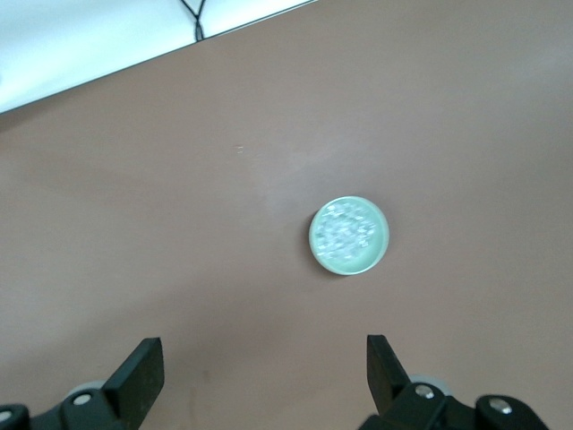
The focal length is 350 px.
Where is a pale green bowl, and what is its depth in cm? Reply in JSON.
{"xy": [371, 254], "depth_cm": 61.5}
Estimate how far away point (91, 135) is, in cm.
61.2
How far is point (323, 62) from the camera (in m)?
0.654
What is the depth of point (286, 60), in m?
0.648
